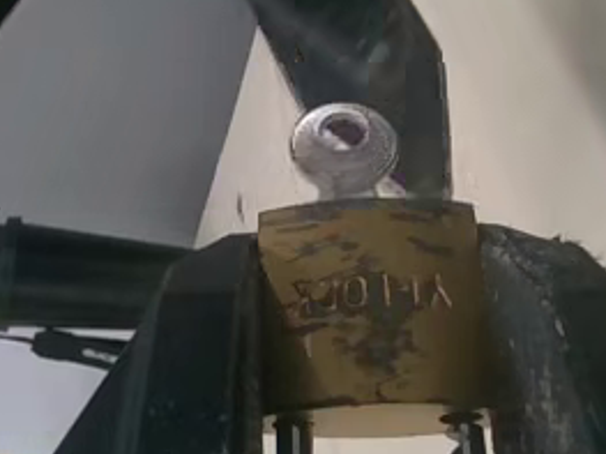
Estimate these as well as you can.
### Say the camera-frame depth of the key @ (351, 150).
Approximately 111mm

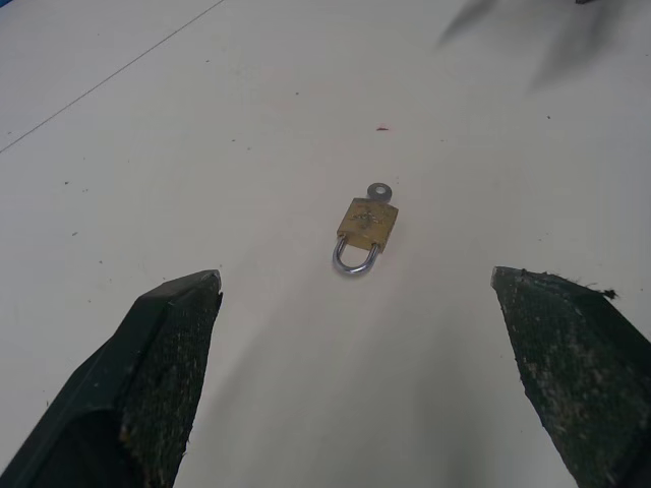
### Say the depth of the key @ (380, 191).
Approximately 204mm

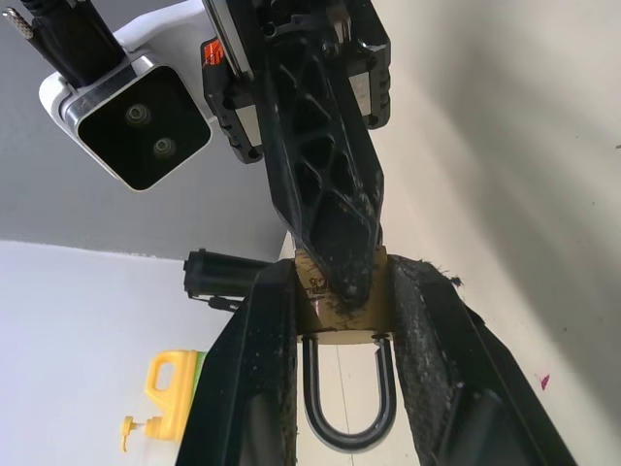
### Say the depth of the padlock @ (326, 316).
Approximately 84mm

